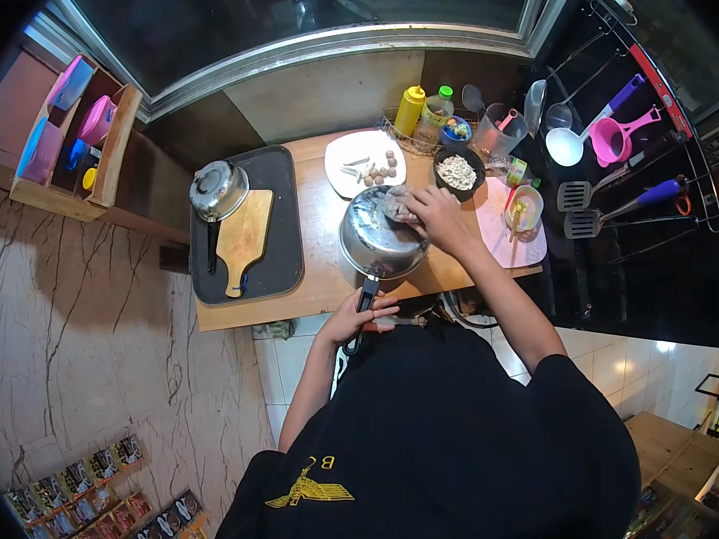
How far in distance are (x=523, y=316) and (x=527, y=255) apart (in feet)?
1.405

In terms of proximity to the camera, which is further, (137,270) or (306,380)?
(137,270)

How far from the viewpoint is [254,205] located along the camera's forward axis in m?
0.722

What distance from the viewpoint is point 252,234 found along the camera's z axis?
708mm

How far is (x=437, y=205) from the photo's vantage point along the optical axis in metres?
0.421

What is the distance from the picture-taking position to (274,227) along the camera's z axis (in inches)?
28.92

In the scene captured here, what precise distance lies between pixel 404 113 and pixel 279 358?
4.229ft

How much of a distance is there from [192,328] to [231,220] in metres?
0.511

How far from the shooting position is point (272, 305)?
70.6cm

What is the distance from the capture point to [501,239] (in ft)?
2.352

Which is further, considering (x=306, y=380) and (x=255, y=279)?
(x=255, y=279)

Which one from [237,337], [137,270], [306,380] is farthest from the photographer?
[237,337]

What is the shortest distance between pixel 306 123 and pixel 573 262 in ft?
2.772

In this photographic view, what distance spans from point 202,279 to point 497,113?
40.06 inches

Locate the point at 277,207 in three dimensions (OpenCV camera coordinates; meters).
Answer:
(-0.230, -0.176, 0.740)

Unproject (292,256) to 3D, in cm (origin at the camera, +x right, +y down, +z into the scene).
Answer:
(-17.6, -3.4, 71.4)

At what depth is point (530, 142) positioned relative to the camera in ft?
2.057

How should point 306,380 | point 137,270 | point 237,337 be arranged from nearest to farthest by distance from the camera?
point 306,380 < point 137,270 < point 237,337

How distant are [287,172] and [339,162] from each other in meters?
0.154

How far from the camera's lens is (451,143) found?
71.0cm

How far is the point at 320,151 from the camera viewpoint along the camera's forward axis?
75.8cm

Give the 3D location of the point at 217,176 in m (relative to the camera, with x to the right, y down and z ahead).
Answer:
(-0.401, -0.267, 0.673)
